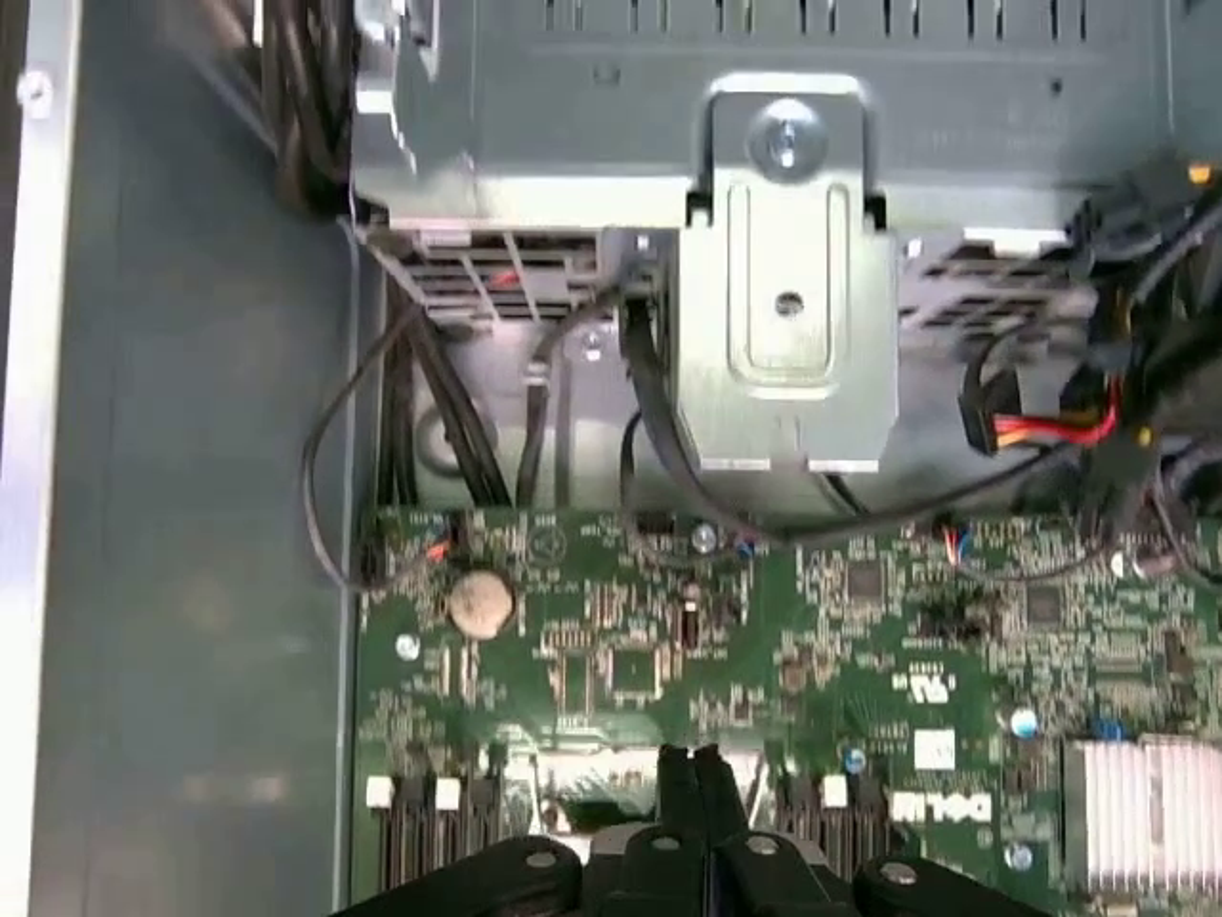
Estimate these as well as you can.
1. With the photo rotated by two full turns, is the grey metal drive bracket to the left or right of the round coin battery seen at [480, 604]?
right
2. So that the arms' paths don't cross, which object should the left-hand arm in the image handle, the round coin battery seen at [480, 604] or the grey metal drive bracket?
the round coin battery
3. If you read the photo like a line of Hebrew text, does the finned heat sink seen at [1146, 818] come before or after the middle?
before
